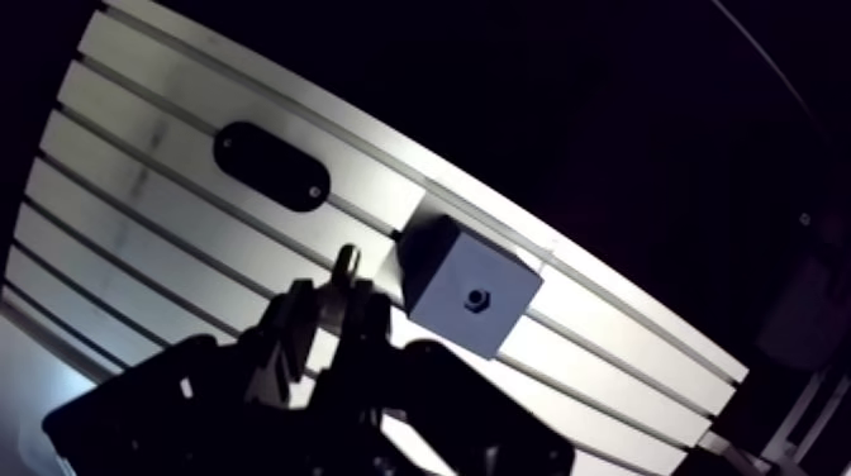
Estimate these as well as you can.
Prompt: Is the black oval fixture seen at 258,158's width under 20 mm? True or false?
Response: false

